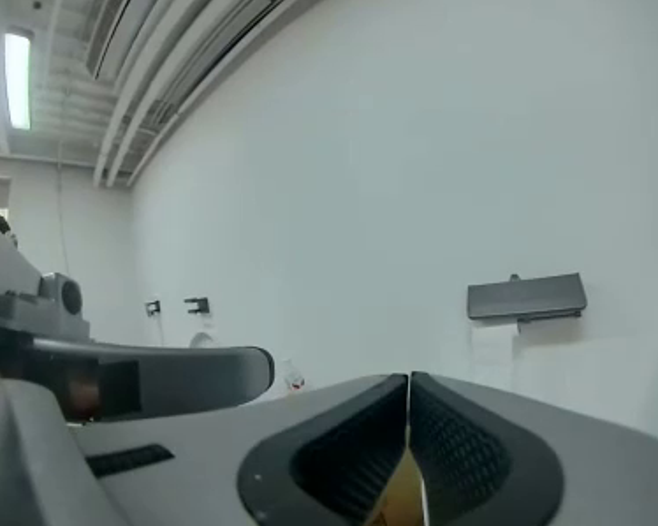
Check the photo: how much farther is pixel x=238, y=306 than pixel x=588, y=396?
100.7 centimetres
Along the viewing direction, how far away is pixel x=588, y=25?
33.1 centimetres
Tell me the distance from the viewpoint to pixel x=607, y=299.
40.8 centimetres
